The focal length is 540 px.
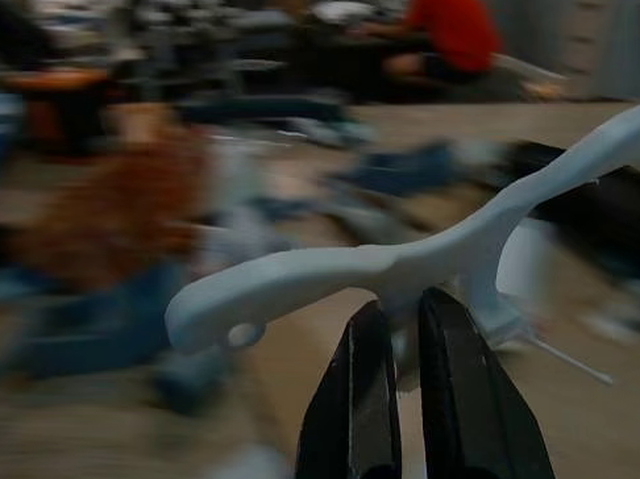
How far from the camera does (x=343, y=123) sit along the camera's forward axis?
1.933 ft

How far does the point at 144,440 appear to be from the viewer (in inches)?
9.68

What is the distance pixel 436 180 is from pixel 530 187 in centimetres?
33.1

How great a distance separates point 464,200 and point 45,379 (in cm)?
30.1

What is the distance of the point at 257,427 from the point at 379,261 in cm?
16.7

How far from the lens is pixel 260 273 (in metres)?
0.092

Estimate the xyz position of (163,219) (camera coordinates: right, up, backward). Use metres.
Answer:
(-0.090, 0.012, -0.319)

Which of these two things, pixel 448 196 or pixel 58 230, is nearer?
pixel 58 230

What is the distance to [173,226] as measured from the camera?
32.5 centimetres

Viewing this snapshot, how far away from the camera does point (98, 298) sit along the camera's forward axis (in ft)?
1.012

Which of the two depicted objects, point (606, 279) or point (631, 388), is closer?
point (631, 388)

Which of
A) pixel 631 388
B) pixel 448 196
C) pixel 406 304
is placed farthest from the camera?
pixel 448 196

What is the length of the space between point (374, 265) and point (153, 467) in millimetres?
180

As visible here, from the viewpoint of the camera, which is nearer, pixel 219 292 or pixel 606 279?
pixel 219 292

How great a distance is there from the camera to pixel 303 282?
9.3 cm

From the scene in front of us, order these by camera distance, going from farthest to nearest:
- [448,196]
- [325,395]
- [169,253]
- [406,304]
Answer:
[448,196]
[169,253]
[406,304]
[325,395]

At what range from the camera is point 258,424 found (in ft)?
0.797

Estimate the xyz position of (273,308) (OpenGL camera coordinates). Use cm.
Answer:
(-0.8, -1.2, -9.4)

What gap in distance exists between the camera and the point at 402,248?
10.3 cm

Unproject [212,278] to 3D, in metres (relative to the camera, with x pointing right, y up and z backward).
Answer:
(-0.018, -0.006, -0.092)

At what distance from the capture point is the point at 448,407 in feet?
0.246

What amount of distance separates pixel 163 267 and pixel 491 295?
0.226 m

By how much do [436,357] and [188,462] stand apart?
18.2 centimetres
